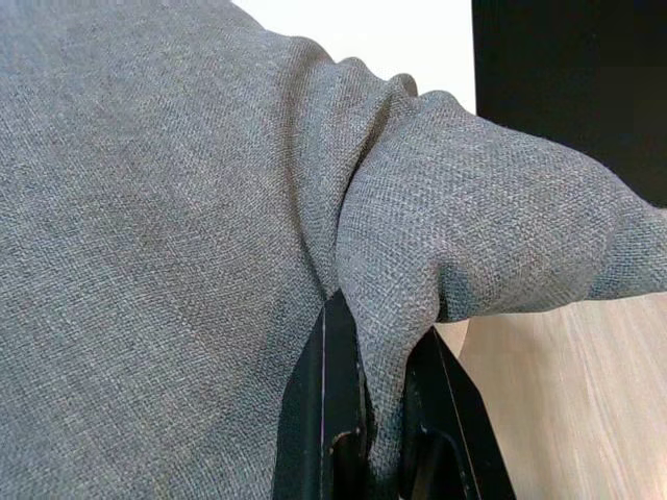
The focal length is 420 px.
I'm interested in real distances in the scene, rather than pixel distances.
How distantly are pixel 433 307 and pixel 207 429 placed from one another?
0.053 metres

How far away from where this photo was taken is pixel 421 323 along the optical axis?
0.246 feet

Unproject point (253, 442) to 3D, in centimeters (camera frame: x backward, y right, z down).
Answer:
(-8.9, -1.7, 4.2)

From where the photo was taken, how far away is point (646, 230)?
0.090 metres

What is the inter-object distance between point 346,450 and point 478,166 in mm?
61

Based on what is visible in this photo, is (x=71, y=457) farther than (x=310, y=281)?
No

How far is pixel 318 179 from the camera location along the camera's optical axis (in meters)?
0.114

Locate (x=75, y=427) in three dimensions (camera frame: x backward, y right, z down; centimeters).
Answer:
(-8.2, -5.0, 3.6)

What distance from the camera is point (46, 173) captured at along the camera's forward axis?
0.104 meters

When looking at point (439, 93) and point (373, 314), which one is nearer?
point (373, 314)

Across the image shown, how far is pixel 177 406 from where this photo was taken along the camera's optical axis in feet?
0.284

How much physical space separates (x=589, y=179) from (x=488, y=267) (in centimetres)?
3.5

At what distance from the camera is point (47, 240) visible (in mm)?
95

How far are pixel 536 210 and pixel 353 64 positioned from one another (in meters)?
0.081

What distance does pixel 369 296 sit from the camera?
0.259 feet

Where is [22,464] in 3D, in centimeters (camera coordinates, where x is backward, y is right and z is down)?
(-8.1, -6.0, 4.2)

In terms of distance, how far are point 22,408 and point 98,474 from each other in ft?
0.068

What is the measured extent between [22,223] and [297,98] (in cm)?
8.3

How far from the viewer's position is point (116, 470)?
8.0cm

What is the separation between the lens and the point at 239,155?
121 mm
